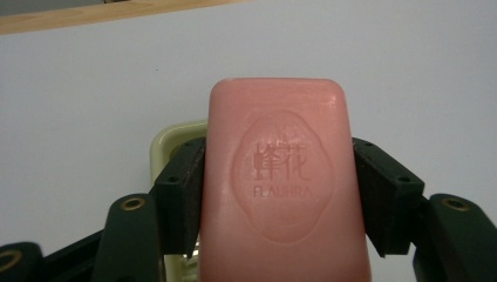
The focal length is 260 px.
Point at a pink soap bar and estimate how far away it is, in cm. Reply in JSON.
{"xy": [281, 226], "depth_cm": 7.4}
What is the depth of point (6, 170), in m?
0.185
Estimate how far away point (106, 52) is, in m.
0.252
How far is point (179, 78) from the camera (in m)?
0.241
